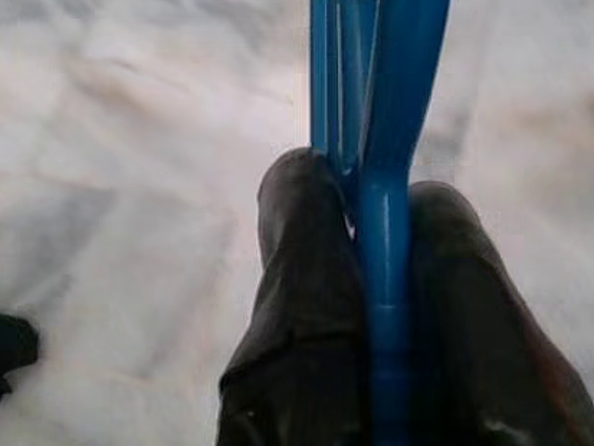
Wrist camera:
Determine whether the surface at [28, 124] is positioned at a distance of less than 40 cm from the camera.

no

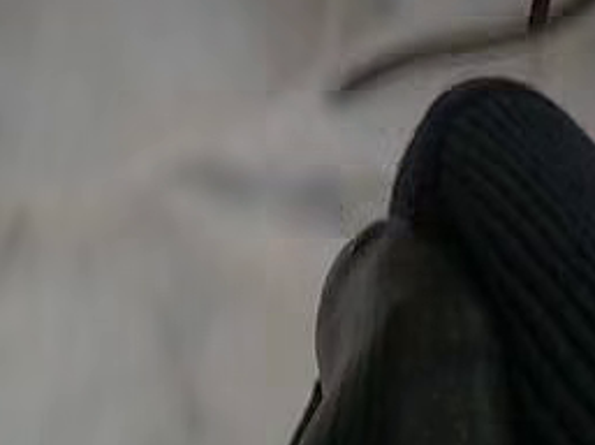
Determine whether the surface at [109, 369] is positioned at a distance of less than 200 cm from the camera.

yes

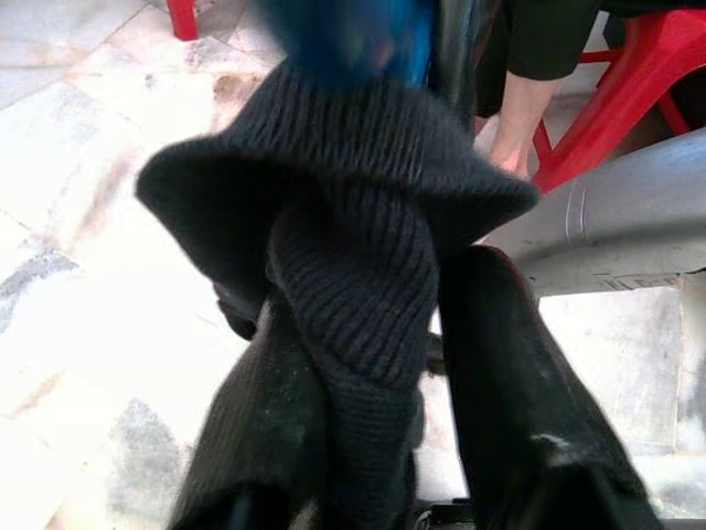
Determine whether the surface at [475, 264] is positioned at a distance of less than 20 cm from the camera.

yes

